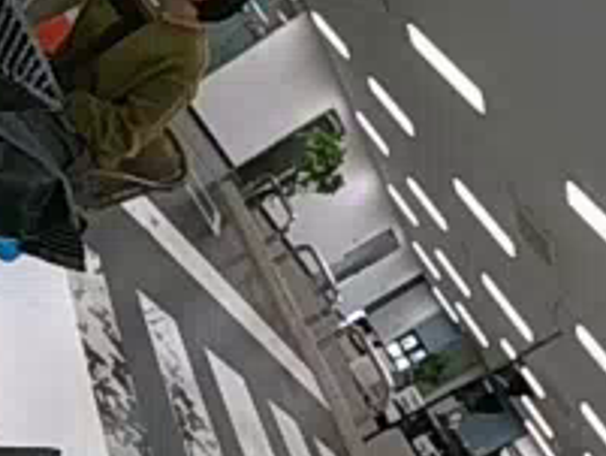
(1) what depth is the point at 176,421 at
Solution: roughly 9.3 feet
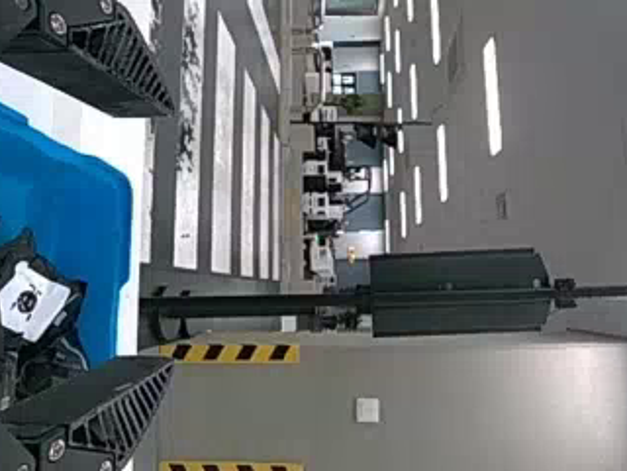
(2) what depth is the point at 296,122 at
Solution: roughly 23.9 feet
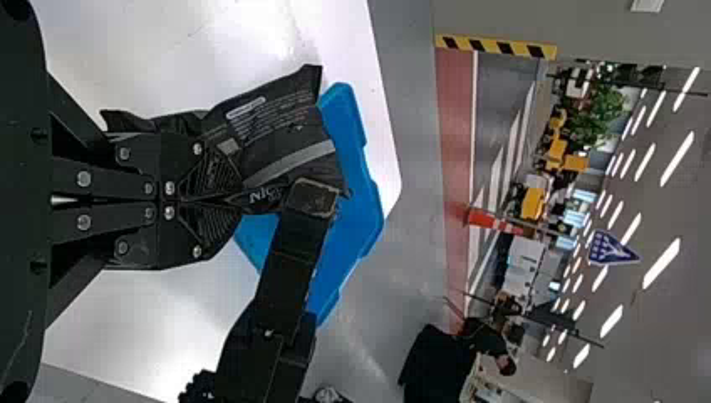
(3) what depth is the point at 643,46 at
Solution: roughly 6.4 feet
